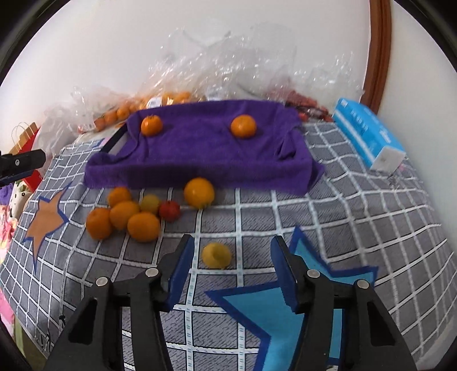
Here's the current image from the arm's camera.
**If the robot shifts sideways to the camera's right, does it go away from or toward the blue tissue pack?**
Toward

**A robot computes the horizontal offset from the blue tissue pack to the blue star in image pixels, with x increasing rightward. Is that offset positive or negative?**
Negative

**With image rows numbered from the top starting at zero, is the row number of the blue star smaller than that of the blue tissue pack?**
No

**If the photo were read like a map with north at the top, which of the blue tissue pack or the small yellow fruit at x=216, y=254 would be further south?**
The small yellow fruit

